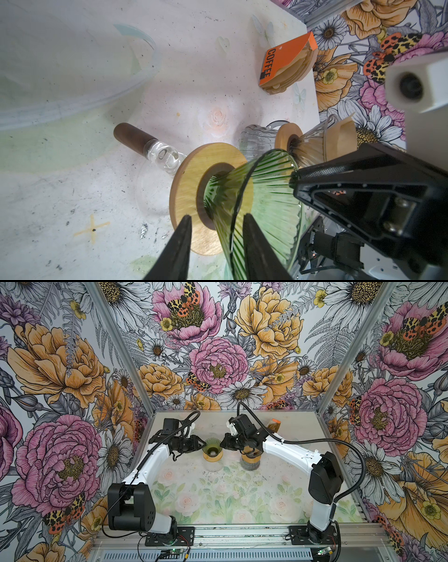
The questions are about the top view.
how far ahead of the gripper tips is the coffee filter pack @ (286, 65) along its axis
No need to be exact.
34 centimeters
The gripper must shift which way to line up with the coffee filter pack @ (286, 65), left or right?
Right
